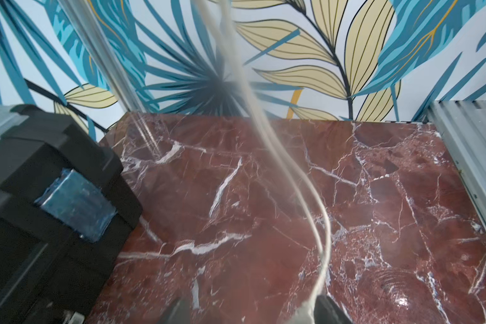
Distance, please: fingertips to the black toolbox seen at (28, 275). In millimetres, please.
~225 mm
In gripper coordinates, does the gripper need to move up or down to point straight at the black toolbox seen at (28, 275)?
down
